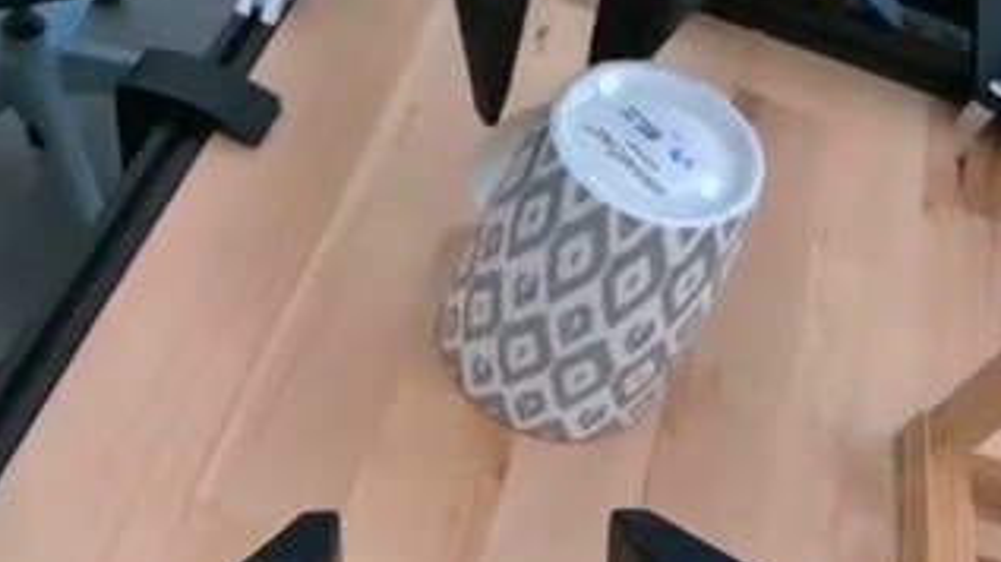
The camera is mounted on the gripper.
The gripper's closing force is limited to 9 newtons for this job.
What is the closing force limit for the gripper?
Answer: The closing force limit is 9 newtons.
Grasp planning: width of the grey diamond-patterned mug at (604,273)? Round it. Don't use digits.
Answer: Three inches
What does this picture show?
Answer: An upside-down grey and white patterned mug sits on a wooden surface, with dark gripper parts visible at the edges of the view.
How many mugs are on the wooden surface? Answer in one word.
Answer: One
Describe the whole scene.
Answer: A mug with a grey and white diamond pattern is upside down on a light wooden surface, showing its white base with printed markings. Dark pointed parts reach in from the top, and two more dark tips show at the bottom edge. A black rail with a black clamp-like piece runs along the left, and part of a wooden frame is visible at the right.
